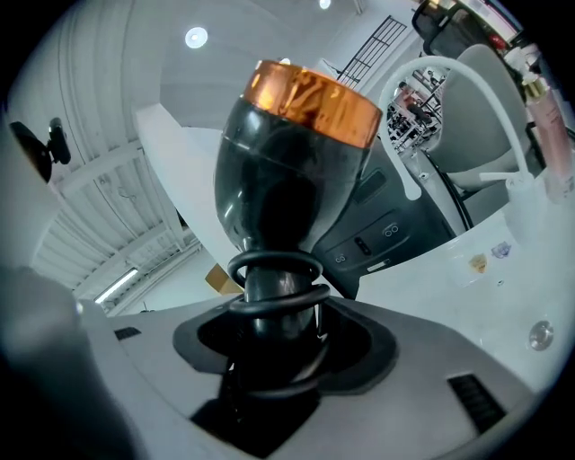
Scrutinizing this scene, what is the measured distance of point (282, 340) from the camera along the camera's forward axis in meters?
0.077

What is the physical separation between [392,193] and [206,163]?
803 millimetres

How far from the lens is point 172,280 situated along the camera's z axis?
2.566 m

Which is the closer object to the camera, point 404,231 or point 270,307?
point 270,307

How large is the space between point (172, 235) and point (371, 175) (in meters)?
2.959

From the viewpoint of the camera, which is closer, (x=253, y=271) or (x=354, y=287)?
(x=253, y=271)

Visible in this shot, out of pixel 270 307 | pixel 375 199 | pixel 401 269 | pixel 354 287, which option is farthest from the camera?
pixel 354 287

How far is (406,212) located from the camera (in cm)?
35.8

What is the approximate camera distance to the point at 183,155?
0.554 meters

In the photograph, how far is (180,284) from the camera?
8.562 ft

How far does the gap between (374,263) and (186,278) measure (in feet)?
12.149

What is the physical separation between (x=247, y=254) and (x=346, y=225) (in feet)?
1.574

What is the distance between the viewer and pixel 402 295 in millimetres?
267

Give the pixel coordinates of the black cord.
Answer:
[274, 258]

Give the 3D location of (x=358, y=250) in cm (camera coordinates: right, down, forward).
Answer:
(28.1, 8.5, 51.0)

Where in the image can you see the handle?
(269, 296)

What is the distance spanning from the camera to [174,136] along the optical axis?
1.890 ft

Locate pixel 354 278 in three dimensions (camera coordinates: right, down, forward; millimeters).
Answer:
(306, 230, 572)

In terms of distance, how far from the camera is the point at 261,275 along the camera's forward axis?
85 millimetres
